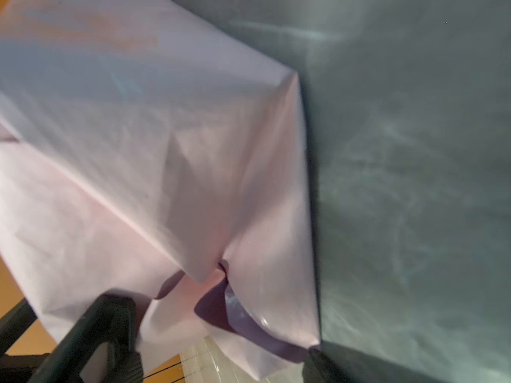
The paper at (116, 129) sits 8 centimeters from the gripper's fingertips.
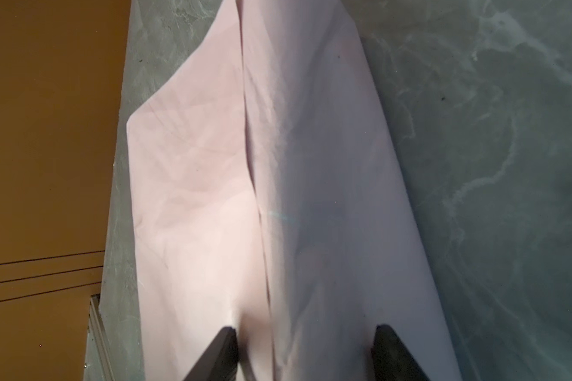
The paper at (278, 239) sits 3 centimeters from the gripper's fingertips.
